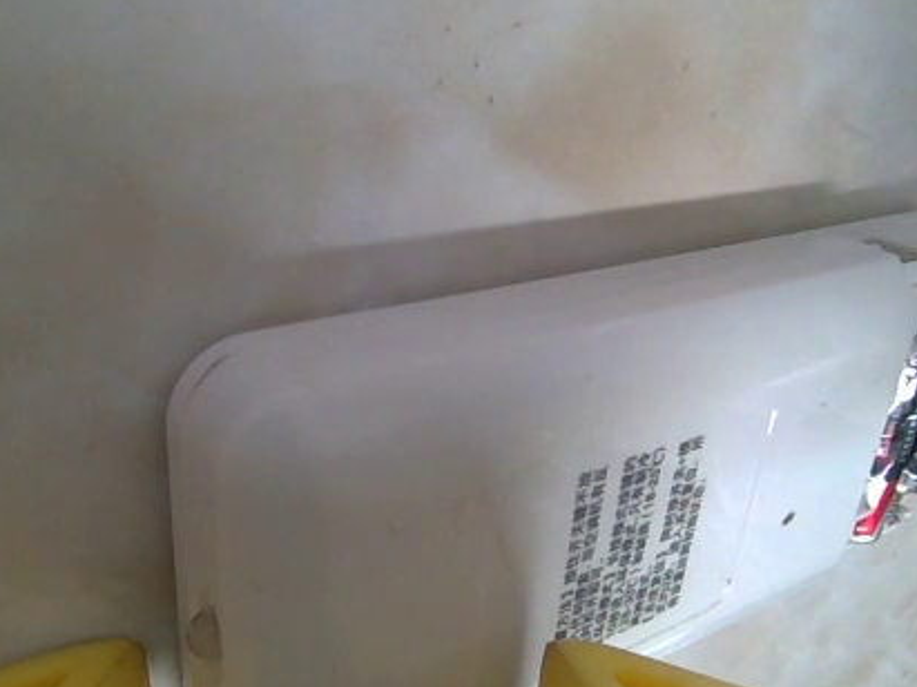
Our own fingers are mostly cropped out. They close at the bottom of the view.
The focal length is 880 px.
Centering the tool tip on the remote control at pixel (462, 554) calls for a sideways translation of 1.1 centimetres right.
In gripper coordinates, the vertical delta from the gripper's pointing axis to the remote control is 1.8 centimetres up.
From the lens, the remote control is about 8.4 centimetres away.
